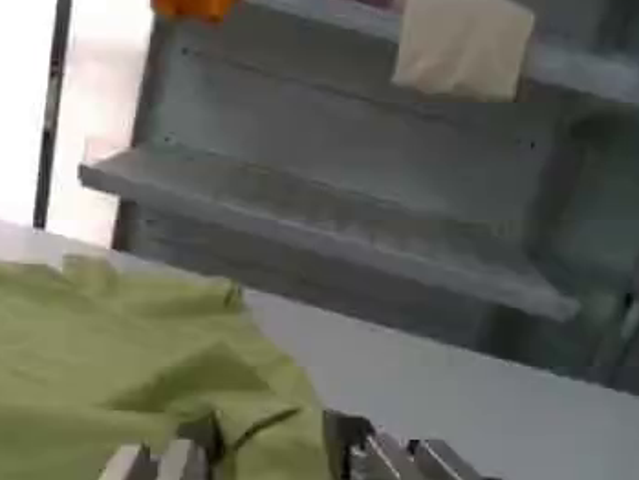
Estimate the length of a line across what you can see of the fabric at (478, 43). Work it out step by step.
True size: about 18.9 cm
Endpoints: (402, 31), (525, 52)
Size in pixels = sqrt((525 - 402)^2 + (52 - 31)^2) = 125 px
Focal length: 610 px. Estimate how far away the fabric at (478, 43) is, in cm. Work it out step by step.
Distance from the camera = focal length * true size / size in pixels = 610 * 18.9 / 125 = 92.2 cm
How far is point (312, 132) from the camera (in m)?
1.351
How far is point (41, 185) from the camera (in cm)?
99.4
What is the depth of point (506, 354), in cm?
138.4
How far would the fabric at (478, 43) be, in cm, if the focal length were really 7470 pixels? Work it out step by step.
Distance from the camera = focal length * true size / size in pixels = 7470 * 18.9 / 125 = 1129.5 cm
